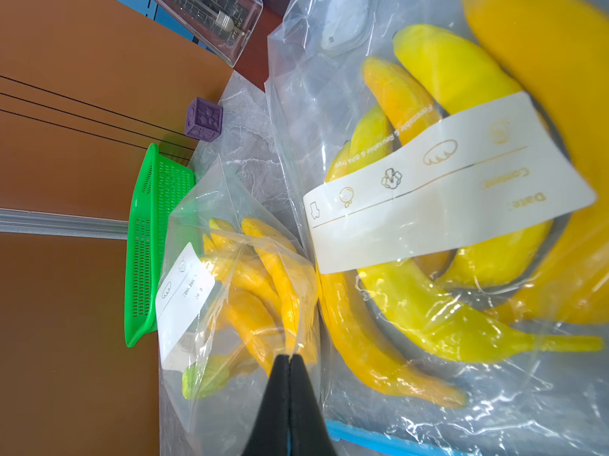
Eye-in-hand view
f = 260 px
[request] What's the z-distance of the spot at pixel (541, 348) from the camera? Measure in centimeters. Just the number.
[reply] 12.6
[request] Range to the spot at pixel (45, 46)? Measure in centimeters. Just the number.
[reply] 39.8
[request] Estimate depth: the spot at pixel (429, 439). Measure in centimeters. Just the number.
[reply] 18.0
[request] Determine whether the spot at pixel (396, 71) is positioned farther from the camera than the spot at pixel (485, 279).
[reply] yes
